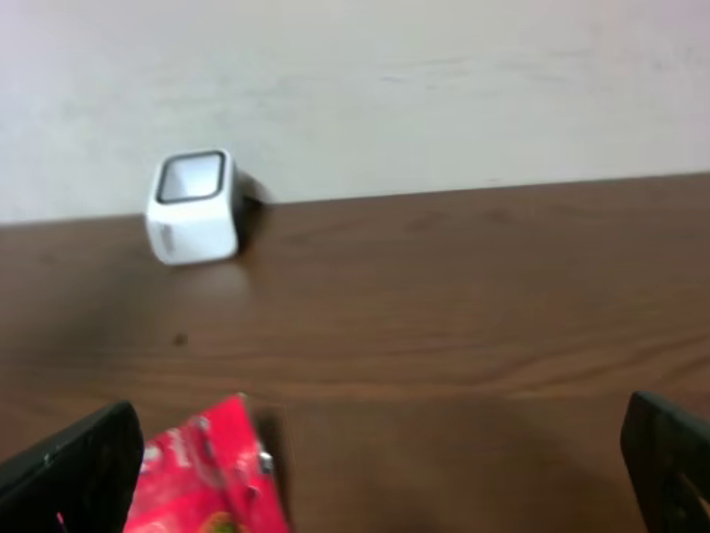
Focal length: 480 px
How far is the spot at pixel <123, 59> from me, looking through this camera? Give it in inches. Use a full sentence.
In camera coordinates, the spot at pixel <123, 59> has a depth of 22.0 in.
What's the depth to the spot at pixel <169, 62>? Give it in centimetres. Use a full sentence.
The spot at pixel <169, 62> is at a depth of 55.5 cm.
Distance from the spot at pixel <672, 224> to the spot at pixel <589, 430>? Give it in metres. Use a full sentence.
Measured point to point, the spot at pixel <589, 430> and the spot at pixel <672, 224> are 0.294 m apart.
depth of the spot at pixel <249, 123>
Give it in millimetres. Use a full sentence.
The spot at pixel <249, 123> appears at a camera distance of 582 mm.
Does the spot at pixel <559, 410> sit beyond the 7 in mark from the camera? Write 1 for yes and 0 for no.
1
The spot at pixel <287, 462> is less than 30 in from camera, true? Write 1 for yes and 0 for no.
1
